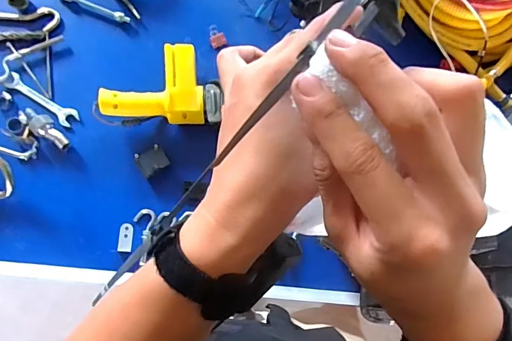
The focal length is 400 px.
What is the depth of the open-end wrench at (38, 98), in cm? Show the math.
Edge pixels: (8, 74), (79, 121)
Physical size across the line of sight ≈ 13.7 cm
Size in pixels = sqrt((79 - 8)^2 + (121 - 74)^2) = 85 px
Depth = focal length * physical size / size in pixels = 400 * 13.7 / 85 = 64.5 cm
